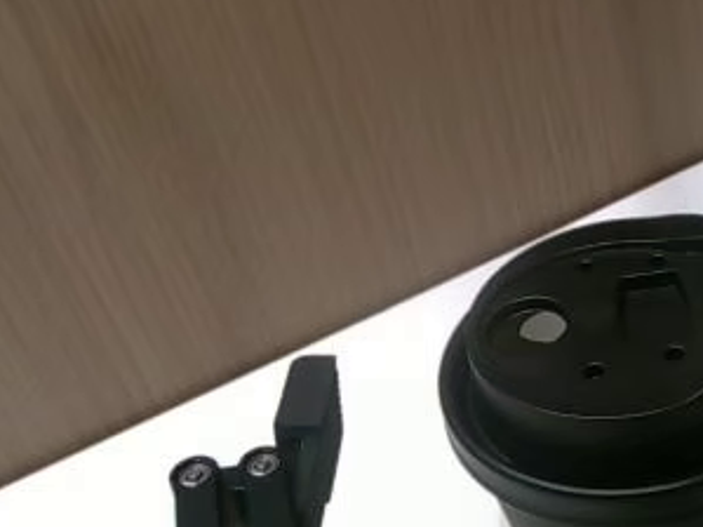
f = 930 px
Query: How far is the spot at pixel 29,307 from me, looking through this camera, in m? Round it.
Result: About 0.37 metres.
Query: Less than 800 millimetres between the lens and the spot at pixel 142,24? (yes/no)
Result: Yes.
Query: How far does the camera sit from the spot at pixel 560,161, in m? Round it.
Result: About 0.42 metres.
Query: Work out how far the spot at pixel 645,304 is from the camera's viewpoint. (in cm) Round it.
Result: About 20 centimetres.
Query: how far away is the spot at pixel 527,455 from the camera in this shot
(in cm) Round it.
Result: About 19 centimetres.
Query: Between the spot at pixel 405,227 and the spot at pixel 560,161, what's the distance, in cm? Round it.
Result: About 8 centimetres.
